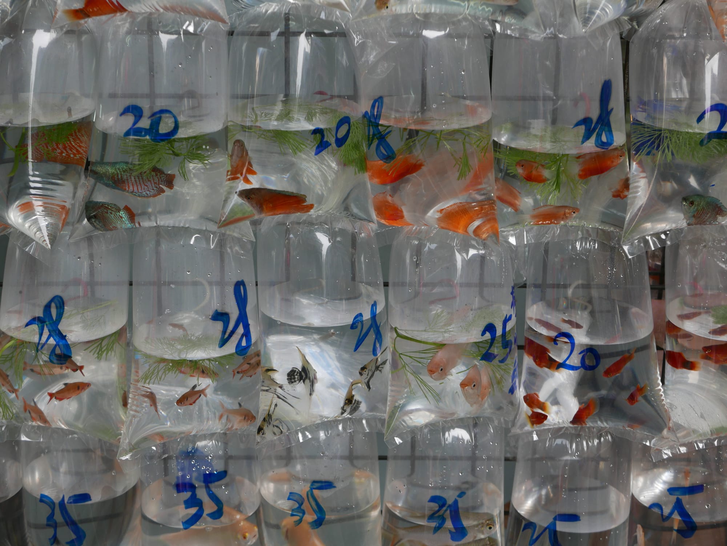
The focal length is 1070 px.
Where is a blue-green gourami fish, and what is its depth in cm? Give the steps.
Location: (131, 178)
Edges: (88, 170), (173, 186)
Size in the image = sqrt((173 - 88)**2 + (186 - 170)**2) = 86 px
Actual size ~ 8.1 cm
Distance = focal length * actual size / size in the image = 1070 * 8.1 / 86 = 100.8 cm
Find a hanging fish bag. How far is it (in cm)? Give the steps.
Location: (449, 330)
Edges: (449, 232), (449, 418)
Size in the image = 418 - 232 = 186 px
Actual size ~ 18.4 cm
Distance = focal length * actual size / size in the image = 1070 * 18.4 / 186 = 105.8 cm
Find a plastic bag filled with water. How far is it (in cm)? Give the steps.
Location: (320, 325)
Edges: (318, 216), (320, 421)
Size in the image = sqrt((320 - 318)**2 + (421 - 216)**2) = 205 px
Actual size ~ 19.9 cm
Distance = focal length * actual size / size in the image = 1070 * 19.9 / 205 = 103.9 cm
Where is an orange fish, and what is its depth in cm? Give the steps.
Location: (392, 169)
Edges: (366, 173), (423, 163)
Size in the image = sqrt((423 - 366)**2 + (173 - 163)**2) = 58 px
Actual size ~ 5.6 cm
Distance = focal length * actual size / size in the image = 1070 * 5.6 / 58 = 103.3 cm
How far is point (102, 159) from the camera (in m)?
1.01
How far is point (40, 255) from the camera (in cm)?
104.6
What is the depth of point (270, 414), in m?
1.05
